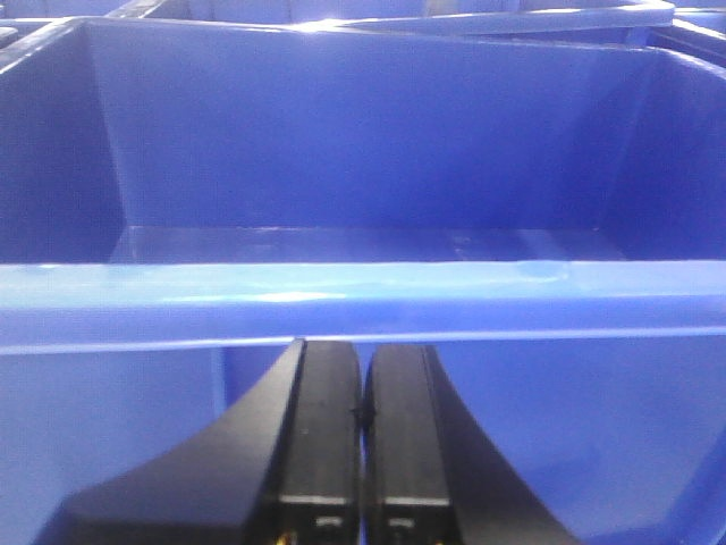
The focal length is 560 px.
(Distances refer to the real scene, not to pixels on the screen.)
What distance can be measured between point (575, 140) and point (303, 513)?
47.5cm

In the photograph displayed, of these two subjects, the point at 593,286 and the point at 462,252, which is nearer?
the point at 593,286

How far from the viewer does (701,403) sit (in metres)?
0.17

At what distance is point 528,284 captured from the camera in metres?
0.14

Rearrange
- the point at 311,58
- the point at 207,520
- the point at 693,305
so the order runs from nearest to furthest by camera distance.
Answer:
1. the point at 207,520
2. the point at 693,305
3. the point at 311,58

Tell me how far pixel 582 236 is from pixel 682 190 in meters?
0.11

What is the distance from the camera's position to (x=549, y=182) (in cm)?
50.4

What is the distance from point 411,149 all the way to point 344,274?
0.35m

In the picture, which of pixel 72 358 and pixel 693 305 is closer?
pixel 72 358

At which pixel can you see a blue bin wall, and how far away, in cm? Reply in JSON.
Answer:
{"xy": [363, 295], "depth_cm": 13.0}

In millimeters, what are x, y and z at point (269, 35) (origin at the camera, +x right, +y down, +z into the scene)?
(-59, -155, 412)

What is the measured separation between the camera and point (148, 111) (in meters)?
0.43

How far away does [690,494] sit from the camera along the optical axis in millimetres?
230

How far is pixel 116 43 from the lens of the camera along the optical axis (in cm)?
40.4

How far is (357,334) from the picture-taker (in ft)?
0.45

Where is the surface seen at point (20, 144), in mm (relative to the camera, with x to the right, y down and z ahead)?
(-174, -54, 298)

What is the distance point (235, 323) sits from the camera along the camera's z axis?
128 millimetres

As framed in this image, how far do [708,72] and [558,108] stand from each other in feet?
0.35
